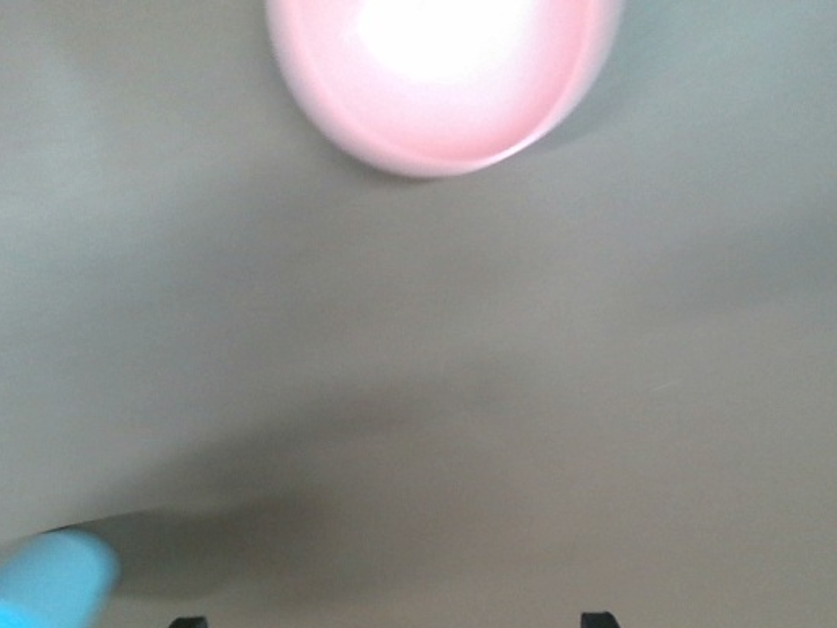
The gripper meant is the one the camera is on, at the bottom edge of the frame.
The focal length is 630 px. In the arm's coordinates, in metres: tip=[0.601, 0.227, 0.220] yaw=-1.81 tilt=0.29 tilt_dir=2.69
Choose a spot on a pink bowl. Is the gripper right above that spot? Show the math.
Pink bowl: at (430, 88)
Going straight down, the gripper lands at: (440, 347)
Error right in the image: about -0.003 m
Error up in the image: about 0.137 m
Image right, in the arm's axes = (cos(yaw), sin(yaw)) = (cos(-1.81), sin(-1.81)) = (-0.237, -0.972)
Image up, in the arm's axes = (-sin(yaw), cos(yaw)) = (0.972, -0.237)
Move = error right * image right + error up * image up = -0.003 * (-0.237, -0.972) + 0.137 * (0.972, -0.237) = (0.134, -0.030) m
Target = tip + move = (0.601, 0.227) + (0.134, -0.030) = (0.735, 0.197) m
Length of the move = sqrt(0.134^2 + (-0.030)^2) = 0.137 m
Lined up (within 0.02 m)? 0.137 >= 0.02, so no
